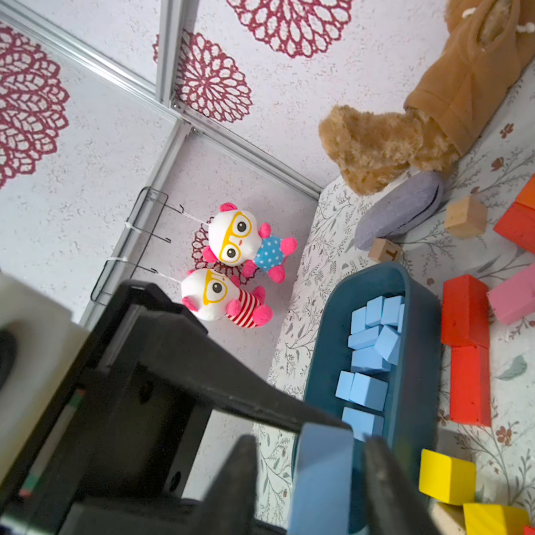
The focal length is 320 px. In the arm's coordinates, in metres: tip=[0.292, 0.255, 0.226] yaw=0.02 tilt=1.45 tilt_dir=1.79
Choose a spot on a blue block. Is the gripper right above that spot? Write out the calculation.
Blue block: at (319, 516)
Spot straight below the gripper: (340, 463)
Error right in the image ≈ -0.004 m
Error up in the image ≈ -0.013 m
Image right, in the arm's axes = (cos(yaw), sin(yaw)) = (cos(0.02), sin(0.02)) = (1.000, 0.020)
Image up, in the arm's axes = (-sin(yaw), cos(yaw)) = (-0.020, 1.000)
Move = error right * image right + error up * image up = -0.004 * (1.000, 0.020) + (-0.013) * (-0.020, 1.000) = (-0.004, -0.013) m
New position = tip + move = (0.292, 0.255) + (-0.004, -0.013) = (0.288, 0.242) m
Distance to move = sqrt((-0.004)^2 + (-0.013)^2) = 0.014 m
Lined up (within 0.02 m)? 0.014 < 0.02, so yes
